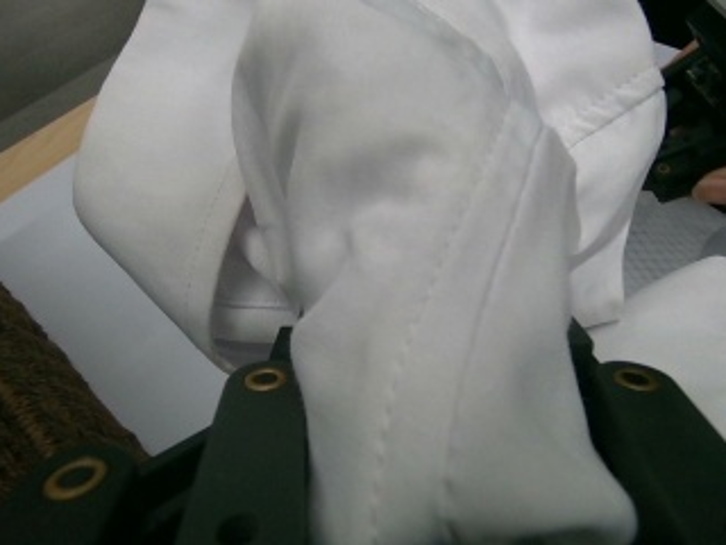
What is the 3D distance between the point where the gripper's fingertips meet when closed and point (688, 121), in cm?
20.9

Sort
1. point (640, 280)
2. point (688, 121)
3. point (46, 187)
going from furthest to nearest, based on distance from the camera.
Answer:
point (46, 187)
point (640, 280)
point (688, 121)

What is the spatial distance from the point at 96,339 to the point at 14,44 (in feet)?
5.62

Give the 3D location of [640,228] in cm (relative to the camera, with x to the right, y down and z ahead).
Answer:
(19.4, -3.1, 34.1)

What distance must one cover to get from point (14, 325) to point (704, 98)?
0.38 m

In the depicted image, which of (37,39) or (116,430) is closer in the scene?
(116,430)

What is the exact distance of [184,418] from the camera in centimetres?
29.0

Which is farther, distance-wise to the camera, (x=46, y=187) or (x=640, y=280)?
(x=46, y=187)

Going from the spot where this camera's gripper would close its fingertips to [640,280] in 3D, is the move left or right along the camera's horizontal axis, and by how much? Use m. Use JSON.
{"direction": "right", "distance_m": 0.172}

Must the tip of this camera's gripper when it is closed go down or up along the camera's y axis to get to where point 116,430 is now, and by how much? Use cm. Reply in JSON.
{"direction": "down", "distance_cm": 8.0}

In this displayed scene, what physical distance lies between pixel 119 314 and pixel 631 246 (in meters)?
0.35

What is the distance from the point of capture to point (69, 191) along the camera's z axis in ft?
1.29

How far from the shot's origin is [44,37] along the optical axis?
5.137 ft

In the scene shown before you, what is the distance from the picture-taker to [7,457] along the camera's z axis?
11.01 inches

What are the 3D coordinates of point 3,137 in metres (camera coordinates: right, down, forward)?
(-0.975, -0.366, 1.335)

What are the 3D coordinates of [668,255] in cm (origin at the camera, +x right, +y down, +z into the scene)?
(20.6, -1.1, 32.8)

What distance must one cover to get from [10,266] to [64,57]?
1.48 m

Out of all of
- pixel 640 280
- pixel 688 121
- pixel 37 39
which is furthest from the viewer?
pixel 37 39

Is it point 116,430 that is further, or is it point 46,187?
point 46,187

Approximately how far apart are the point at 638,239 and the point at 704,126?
118 mm

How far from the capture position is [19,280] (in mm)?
350

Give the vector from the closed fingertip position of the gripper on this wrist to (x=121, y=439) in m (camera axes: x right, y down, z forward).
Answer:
(-0.141, 0.083, 0.152)

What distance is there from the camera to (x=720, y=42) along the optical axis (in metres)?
0.20

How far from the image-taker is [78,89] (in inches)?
56.48

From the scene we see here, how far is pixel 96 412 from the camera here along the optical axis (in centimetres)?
26.9

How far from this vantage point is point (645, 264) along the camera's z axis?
32.6 cm

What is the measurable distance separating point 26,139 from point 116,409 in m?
0.30
